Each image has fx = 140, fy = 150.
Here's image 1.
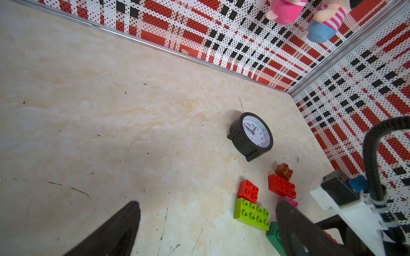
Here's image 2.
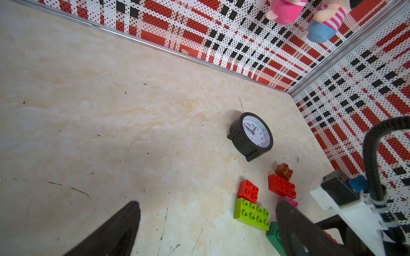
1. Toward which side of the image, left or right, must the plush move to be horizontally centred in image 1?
Left.
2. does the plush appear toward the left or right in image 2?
Right.
